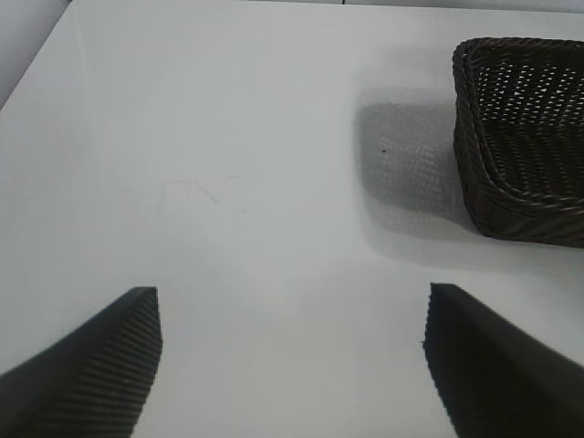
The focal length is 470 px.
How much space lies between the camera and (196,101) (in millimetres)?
518

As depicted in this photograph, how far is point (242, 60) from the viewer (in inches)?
22.30

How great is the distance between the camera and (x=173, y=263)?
0.39 meters

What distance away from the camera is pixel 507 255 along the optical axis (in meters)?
0.41

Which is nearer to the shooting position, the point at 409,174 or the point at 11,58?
the point at 409,174

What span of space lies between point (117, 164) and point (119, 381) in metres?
0.39

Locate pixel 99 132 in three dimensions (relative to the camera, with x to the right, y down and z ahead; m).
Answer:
(-0.201, -0.076, 0.482)

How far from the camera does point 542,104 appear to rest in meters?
0.47

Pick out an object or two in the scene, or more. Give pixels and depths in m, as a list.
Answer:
- basket (474, 128): 0.379 m

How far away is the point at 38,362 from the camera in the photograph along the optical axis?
0.271 feet

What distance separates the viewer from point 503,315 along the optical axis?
37.4 cm

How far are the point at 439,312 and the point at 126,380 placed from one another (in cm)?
7.3

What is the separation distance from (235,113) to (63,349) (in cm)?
44.2

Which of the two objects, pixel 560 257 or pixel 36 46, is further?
pixel 36 46

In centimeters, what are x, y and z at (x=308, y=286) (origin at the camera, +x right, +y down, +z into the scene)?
(0.9, 6.5, 38.4)

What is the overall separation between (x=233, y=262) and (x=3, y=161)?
0.815ft

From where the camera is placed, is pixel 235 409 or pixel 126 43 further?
pixel 126 43

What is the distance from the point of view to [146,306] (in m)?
0.11
